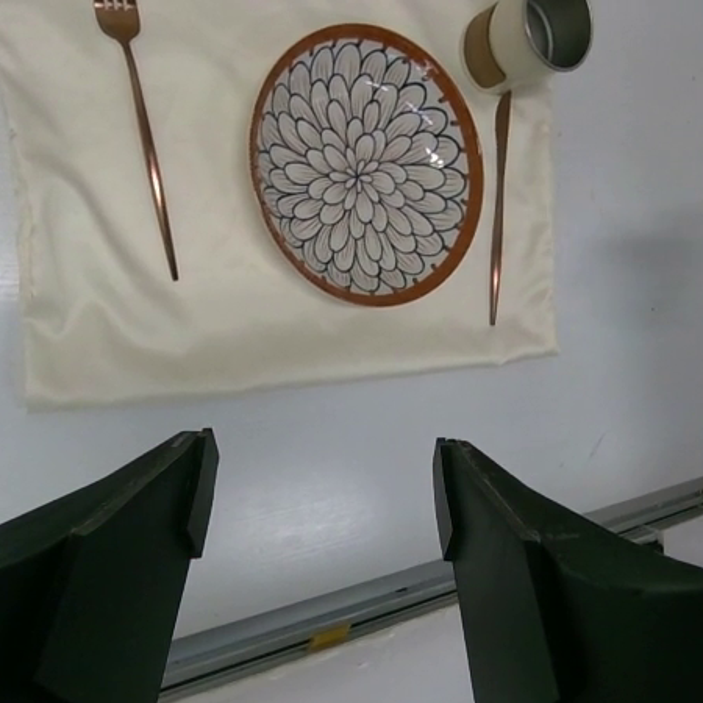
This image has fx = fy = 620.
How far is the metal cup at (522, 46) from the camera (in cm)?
50.2
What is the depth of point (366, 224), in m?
0.485
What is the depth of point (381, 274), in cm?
48.8
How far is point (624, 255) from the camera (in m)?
0.655
